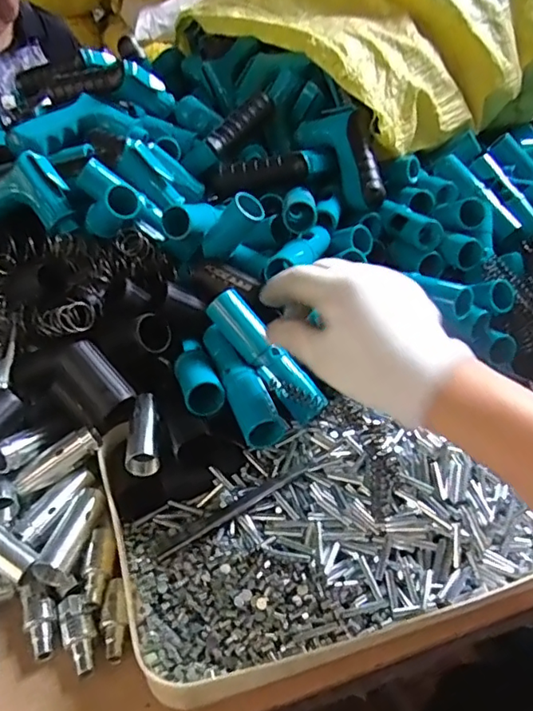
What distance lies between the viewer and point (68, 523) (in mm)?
396

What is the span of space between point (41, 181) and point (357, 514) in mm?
397

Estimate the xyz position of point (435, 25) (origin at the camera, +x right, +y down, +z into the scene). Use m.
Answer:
(0.205, -0.400, 0.675)

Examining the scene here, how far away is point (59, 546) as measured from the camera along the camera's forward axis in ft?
1.251

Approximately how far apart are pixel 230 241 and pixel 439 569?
0.317m

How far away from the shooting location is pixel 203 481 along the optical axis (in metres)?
0.426

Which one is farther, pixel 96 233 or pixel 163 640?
pixel 96 233

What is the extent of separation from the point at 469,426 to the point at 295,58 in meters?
0.515

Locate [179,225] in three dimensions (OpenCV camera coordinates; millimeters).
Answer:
(-75, -113, 486)

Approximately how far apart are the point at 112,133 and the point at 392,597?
1.758 feet

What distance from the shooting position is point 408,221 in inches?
21.55

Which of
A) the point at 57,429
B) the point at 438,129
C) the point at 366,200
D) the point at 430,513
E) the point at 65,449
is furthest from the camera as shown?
the point at 438,129

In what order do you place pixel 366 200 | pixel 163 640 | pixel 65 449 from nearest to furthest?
1. pixel 163 640
2. pixel 65 449
3. pixel 366 200

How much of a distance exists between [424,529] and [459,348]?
123 millimetres

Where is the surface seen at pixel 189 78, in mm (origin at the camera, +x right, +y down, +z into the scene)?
(-105, -377, 760)

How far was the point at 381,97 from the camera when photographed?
0.594m

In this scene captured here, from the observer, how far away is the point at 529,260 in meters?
0.556

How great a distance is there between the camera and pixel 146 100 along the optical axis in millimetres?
652

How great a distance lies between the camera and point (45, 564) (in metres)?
0.369

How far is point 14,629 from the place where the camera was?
1.235 ft

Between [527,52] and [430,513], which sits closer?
[430,513]

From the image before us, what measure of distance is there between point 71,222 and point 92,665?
363mm

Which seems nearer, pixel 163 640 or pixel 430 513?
pixel 163 640
